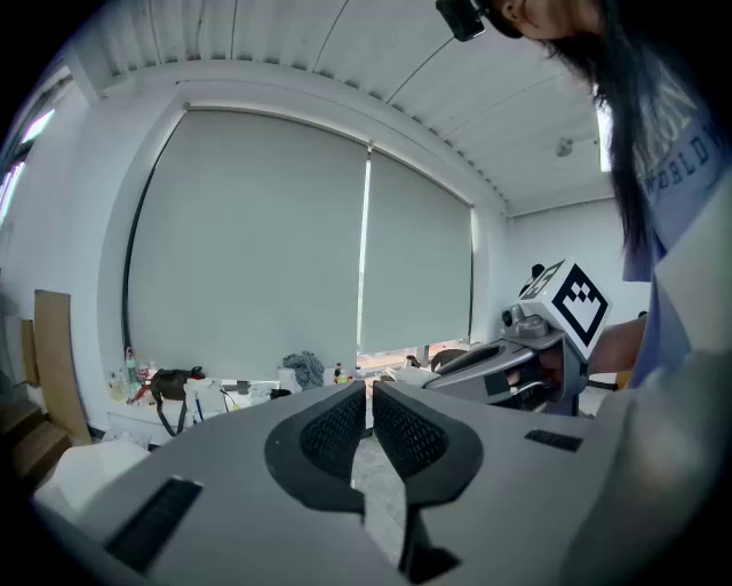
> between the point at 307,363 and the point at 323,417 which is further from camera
the point at 307,363
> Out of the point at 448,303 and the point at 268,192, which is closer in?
the point at 268,192
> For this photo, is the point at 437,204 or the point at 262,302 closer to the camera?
the point at 262,302
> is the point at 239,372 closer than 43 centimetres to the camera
no
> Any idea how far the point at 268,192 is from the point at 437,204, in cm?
176.3 centimetres
